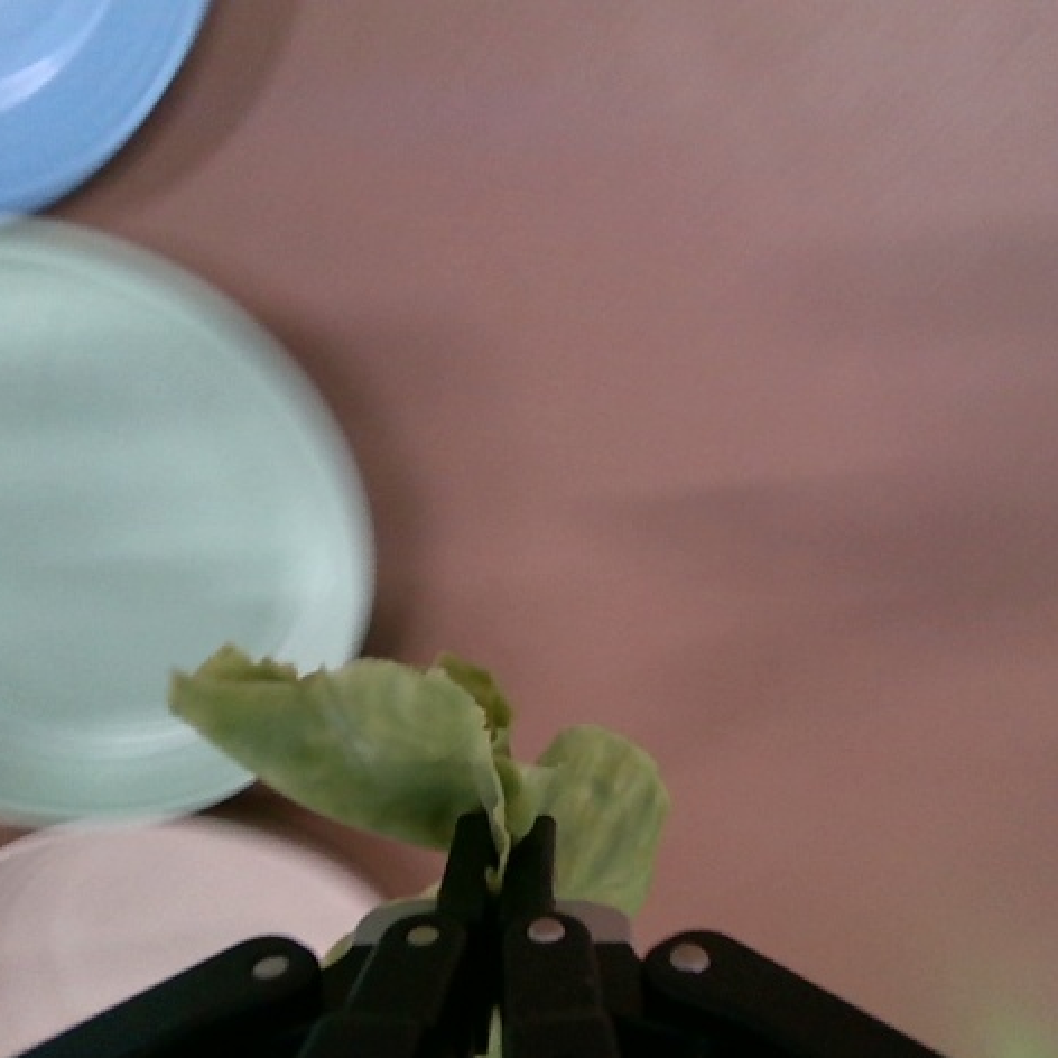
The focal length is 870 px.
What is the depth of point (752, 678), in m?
0.321
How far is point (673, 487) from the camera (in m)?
0.292
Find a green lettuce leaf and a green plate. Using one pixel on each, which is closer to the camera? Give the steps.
Green lettuce leaf: at (427, 758), depth ≈ 15.2 cm
Green plate: at (68, 518), depth ≈ 26.8 cm
Compare the depths: 15.2 < 26.8
Closer to the camera: green lettuce leaf
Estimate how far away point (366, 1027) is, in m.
0.090
